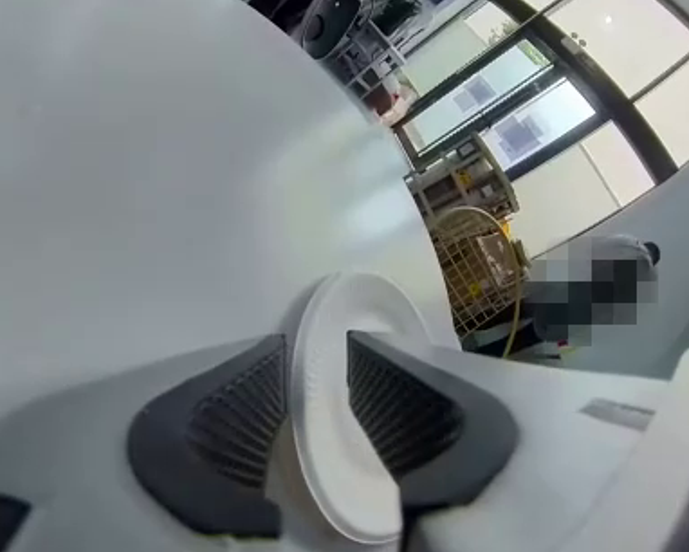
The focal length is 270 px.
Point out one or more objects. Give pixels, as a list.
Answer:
- plate (361, 469)

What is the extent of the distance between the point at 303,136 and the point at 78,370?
223 mm

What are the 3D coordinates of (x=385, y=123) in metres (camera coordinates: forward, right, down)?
(3.464, 0.625, -2.118)

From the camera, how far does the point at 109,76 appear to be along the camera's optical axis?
0.084 metres

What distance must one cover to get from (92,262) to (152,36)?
155mm

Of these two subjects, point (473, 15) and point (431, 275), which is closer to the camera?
point (431, 275)

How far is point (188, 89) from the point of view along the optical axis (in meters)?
0.126

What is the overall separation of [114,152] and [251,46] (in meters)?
0.198

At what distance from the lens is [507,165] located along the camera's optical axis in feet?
9.676

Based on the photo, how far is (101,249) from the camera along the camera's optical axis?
8.0 centimetres

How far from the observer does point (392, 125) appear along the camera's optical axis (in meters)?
3.584

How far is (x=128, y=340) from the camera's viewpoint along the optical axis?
82mm

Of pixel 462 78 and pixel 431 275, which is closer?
pixel 431 275

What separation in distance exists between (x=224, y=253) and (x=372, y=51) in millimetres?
3916

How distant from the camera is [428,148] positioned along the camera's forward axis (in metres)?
3.422

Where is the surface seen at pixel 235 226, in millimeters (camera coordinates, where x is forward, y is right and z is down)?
(135, -57, -25)

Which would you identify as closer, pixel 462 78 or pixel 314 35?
pixel 314 35

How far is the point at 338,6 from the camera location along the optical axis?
0.987 m
